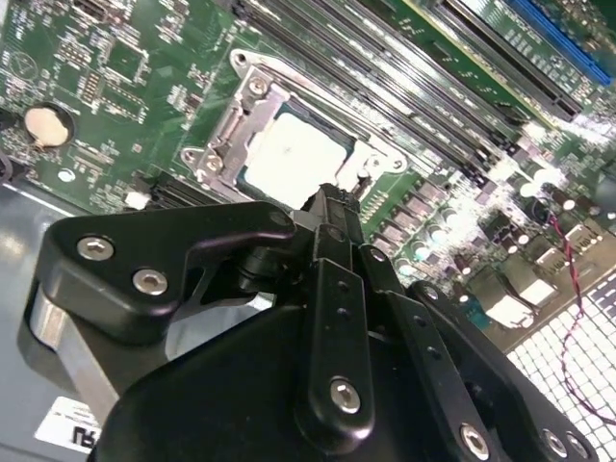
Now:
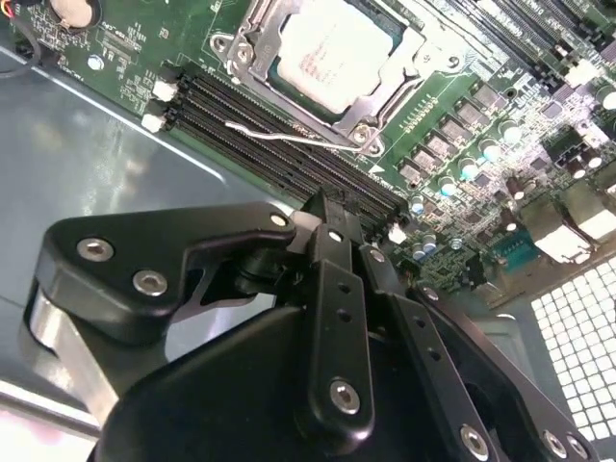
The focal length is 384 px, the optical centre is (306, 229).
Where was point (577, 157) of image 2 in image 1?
[509, 235]
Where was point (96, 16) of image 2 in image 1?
[71, 136]
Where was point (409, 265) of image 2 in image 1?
hidden
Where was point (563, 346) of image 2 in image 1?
hidden
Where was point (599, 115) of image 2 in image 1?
[519, 200]
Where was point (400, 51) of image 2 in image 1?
[353, 158]
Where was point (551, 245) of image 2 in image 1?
[499, 313]
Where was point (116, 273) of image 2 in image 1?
on the gripper
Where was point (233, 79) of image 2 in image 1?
[203, 185]
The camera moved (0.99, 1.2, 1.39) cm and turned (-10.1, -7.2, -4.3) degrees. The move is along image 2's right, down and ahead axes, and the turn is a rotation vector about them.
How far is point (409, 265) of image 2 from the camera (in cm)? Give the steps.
Match in image 1: hidden, so can't triangulate
Estimated depth ≈ 25.9 cm
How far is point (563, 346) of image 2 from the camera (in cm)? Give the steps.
Match in image 1: hidden, so can't triangulate
Estimated depth ≈ 18.5 cm
